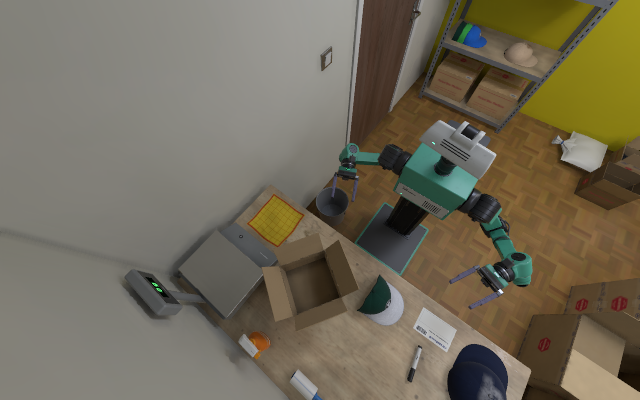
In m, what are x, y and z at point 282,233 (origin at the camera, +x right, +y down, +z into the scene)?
(-0.189, 0.169, 1.241)

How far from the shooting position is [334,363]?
99.6 centimetres

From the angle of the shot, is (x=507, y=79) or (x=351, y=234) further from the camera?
(x=507, y=79)

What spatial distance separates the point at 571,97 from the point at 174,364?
342.5 centimetres

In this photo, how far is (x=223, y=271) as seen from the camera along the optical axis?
107.0 cm

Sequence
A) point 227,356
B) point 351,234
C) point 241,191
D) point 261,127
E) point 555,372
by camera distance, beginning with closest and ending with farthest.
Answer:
1. point 227,356
2. point 261,127
3. point 241,191
4. point 555,372
5. point 351,234

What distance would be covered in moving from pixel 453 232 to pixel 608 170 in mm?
1396

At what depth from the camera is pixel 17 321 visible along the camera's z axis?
41.5 centimetres

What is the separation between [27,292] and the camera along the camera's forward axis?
48.1cm

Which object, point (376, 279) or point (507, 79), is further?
point (507, 79)

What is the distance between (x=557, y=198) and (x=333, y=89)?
2.244 metres

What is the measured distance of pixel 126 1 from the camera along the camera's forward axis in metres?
0.534

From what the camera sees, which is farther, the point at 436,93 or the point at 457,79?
the point at 436,93

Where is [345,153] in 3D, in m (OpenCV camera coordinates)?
(0.118, -0.214, 1.133)

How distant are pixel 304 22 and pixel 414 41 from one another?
1.585 meters

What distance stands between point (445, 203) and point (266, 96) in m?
0.852

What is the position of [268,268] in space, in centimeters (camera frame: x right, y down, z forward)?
(-20.5, 27.3, 98.0)

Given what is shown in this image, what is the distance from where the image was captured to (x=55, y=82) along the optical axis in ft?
1.689

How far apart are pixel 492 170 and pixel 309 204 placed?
69.36 inches

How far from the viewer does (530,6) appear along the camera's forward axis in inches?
78.60

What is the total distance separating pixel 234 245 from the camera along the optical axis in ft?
3.685

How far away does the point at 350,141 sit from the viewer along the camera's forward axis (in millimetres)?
2222

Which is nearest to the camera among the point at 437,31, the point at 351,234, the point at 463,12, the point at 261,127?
the point at 261,127
